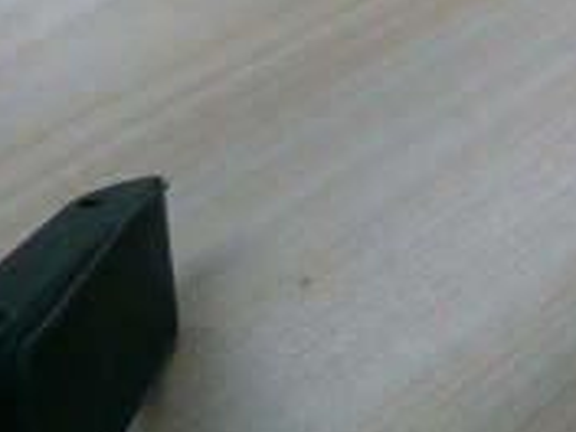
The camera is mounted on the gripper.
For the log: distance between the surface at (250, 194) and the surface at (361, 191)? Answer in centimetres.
1.8 centimetres
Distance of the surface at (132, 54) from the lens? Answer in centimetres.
13.0 centimetres
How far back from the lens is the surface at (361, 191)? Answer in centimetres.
11.3 centimetres
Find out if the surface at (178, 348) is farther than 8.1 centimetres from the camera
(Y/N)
Y
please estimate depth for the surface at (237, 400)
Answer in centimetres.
10.2 centimetres
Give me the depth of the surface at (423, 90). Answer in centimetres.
12.0 centimetres
